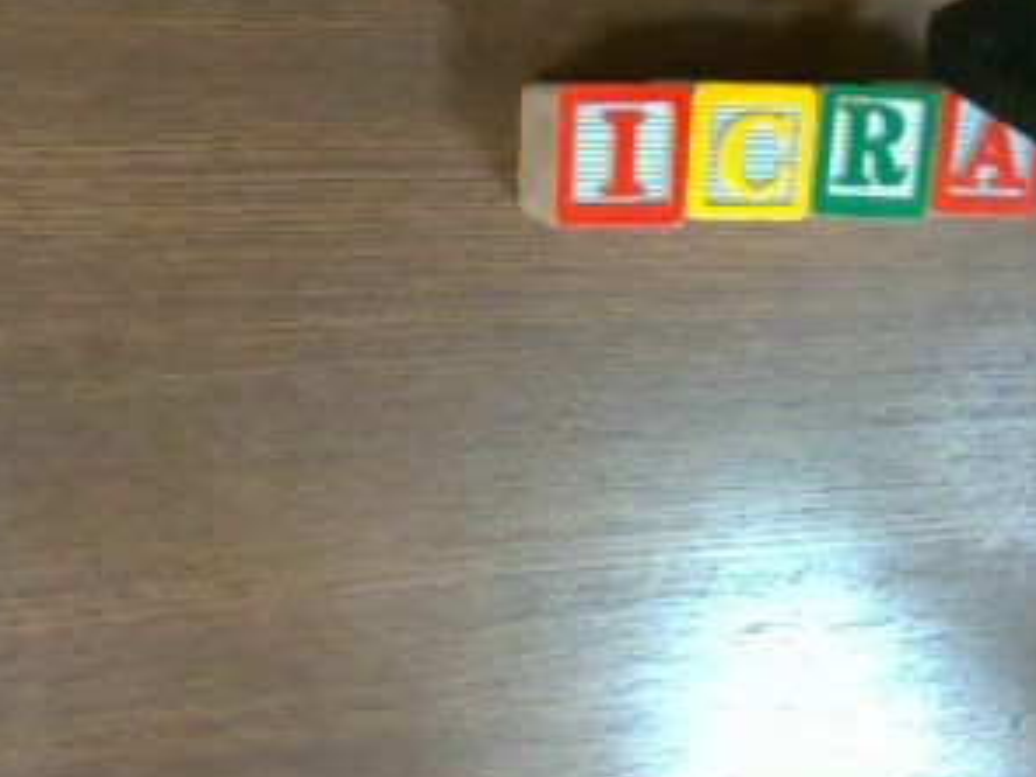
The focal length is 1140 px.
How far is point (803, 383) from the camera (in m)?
0.300
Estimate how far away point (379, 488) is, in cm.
28.0
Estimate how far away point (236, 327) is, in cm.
26.5
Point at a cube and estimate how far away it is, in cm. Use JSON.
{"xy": [600, 131], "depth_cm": 24.4}
